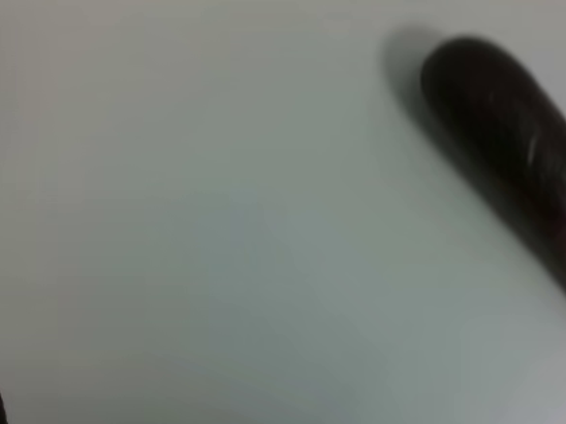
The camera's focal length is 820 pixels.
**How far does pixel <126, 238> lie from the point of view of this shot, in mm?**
363 mm

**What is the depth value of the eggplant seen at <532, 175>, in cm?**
34.5 cm

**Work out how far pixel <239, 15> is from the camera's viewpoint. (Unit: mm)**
379 mm

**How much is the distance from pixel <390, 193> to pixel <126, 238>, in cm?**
12.0 cm

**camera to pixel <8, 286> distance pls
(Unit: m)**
0.357 m

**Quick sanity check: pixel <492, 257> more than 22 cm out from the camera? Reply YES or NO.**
YES

